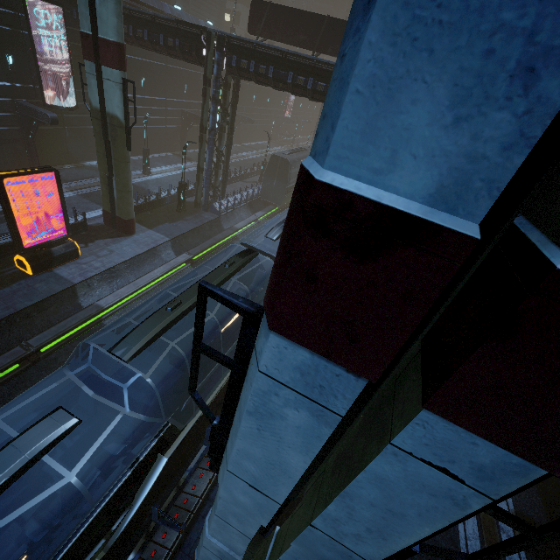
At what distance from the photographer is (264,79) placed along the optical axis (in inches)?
709

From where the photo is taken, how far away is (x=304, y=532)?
3393 millimetres

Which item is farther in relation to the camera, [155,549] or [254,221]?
[254,221]

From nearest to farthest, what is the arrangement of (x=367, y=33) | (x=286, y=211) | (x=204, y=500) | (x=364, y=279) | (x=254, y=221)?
1. (x=367, y=33)
2. (x=364, y=279)
3. (x=204, y=500)
4. (x=254, y=221)
5. (x=286, y=211)

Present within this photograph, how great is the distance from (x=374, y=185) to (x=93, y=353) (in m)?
14.7

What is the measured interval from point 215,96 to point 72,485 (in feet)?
71.6

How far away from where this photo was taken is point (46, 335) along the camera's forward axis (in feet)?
39.1

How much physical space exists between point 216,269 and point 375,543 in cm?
770

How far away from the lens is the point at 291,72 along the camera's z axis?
16.9 m

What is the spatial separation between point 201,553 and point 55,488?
10.6 feet

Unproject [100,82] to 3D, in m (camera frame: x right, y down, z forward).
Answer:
(-9.01, -9.89, 14.03)

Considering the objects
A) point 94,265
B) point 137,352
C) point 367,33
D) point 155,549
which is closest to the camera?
point 367,33

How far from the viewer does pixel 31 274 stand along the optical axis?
1376 centimetres

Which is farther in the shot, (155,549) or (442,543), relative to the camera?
(442,543)

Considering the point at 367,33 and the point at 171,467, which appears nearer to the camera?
the point at 367,33

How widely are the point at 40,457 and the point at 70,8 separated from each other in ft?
100

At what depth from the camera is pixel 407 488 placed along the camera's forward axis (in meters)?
2.27

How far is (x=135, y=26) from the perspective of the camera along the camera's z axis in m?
19.7

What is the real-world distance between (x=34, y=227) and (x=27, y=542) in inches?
640

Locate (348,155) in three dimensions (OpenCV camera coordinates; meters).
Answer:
(0.33, -0.60, 1.34)

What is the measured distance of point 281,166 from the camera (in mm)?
27625

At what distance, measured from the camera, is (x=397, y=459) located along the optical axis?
216cm

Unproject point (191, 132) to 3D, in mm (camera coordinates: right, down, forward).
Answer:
(-12073, -20042, 38062)
